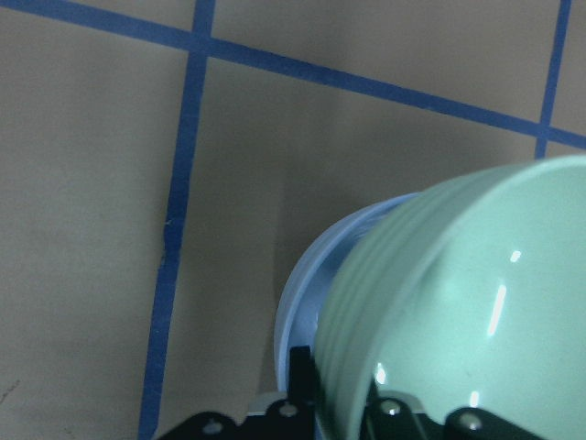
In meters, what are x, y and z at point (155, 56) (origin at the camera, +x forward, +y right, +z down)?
(0.215, -0.071, -0.084)

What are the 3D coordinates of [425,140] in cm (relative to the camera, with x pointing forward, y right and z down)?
(26.9, 8.2, -5.1)

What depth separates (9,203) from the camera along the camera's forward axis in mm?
201

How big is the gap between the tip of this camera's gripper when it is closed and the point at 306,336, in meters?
0.061

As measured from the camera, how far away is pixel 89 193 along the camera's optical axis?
0.212 metres

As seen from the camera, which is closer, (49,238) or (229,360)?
(49,238)

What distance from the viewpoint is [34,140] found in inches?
7.95

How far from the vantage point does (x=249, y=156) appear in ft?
0.770

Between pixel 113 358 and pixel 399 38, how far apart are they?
24.4 centimetres

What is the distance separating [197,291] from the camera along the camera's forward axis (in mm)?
233

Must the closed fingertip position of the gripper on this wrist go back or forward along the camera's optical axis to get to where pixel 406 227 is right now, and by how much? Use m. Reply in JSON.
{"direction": "back", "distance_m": 0.026}

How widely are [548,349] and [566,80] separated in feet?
0.720

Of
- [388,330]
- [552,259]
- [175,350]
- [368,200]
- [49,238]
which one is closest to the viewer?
[388,330]

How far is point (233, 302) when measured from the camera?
0.240 meters

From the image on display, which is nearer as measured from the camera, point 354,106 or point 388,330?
point 388,330

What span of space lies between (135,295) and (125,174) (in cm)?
6.3

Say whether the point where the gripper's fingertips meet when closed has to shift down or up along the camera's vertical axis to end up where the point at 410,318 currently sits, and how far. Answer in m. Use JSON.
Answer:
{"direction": "up", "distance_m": 0.021}

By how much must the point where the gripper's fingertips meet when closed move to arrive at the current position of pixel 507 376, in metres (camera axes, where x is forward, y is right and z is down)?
(0.012, 0.074, 0.005)

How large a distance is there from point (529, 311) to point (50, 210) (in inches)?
8.66

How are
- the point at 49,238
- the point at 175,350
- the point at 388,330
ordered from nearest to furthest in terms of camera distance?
1. the point at 388,330
2. the point at 49,238
3. the point at 175,350

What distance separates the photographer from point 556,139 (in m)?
0.303

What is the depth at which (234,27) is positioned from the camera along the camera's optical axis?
226 mm

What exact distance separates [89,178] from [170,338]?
0.310 feet

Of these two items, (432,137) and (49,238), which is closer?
(49,238)

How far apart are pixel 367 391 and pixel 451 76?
219 mm

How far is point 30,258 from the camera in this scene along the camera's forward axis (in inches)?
8.14

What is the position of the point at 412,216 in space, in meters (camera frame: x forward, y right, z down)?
(0.137, 0.038, -0.002)
